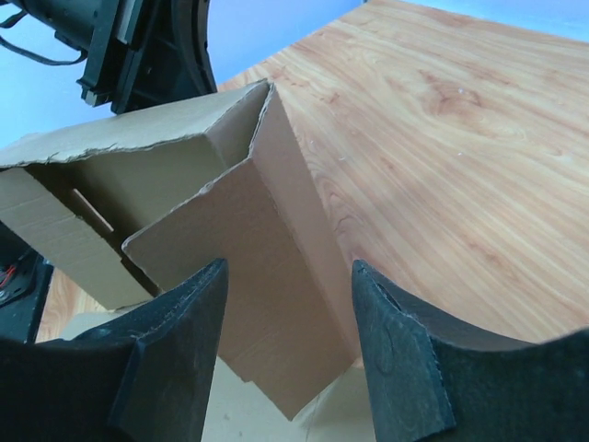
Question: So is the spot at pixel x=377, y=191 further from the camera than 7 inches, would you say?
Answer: yes

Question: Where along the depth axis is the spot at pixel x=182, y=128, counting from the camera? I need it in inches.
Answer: 6.4 inches

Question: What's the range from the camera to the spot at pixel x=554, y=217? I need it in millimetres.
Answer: 269 millimetres

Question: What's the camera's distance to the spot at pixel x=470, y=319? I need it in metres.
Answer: 0.243 metres

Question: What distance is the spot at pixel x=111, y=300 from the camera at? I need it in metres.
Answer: 0.365 metres

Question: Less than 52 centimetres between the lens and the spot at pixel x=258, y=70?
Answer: no

